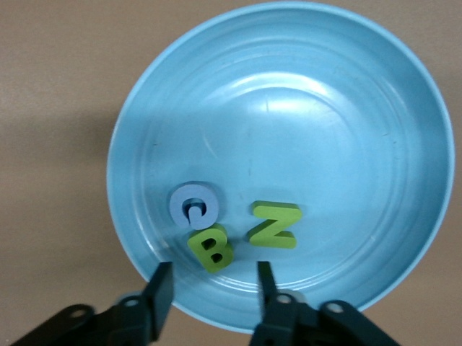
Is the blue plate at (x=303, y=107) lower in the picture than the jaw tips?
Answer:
no
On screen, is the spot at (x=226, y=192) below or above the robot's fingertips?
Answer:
above
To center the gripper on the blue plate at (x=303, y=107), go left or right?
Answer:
right
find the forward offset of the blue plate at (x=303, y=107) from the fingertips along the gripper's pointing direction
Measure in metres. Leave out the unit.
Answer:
0.016
